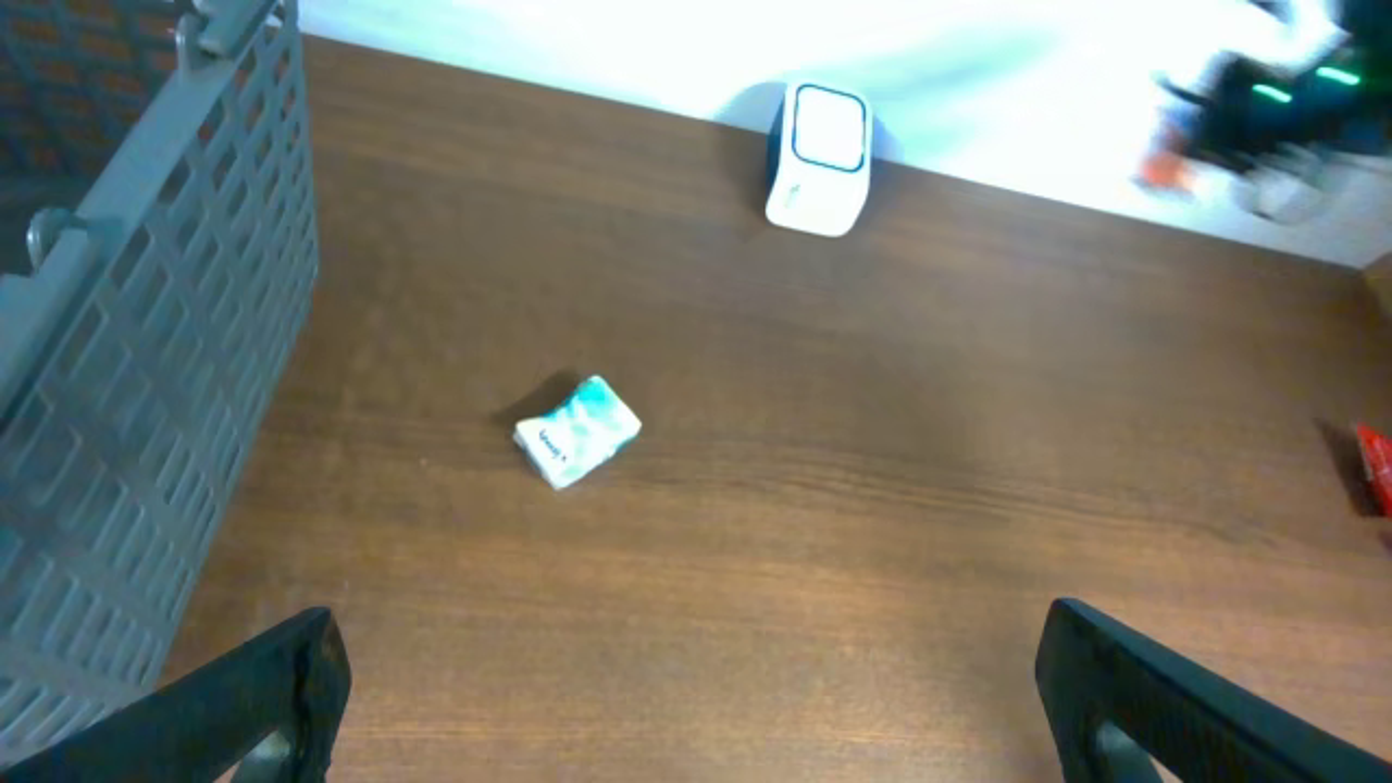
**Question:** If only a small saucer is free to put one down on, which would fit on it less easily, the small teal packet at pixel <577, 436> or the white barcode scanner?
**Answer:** The white barcode scanner.

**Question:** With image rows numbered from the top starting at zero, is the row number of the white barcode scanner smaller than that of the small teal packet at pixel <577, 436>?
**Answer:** Yes.

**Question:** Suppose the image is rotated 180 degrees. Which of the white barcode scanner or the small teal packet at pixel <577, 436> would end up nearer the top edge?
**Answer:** The small teal packet.

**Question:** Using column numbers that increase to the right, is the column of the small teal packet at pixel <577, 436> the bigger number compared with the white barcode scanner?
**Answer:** No.

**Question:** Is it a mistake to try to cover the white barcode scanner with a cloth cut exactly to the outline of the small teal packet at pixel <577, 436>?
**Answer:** Yes.

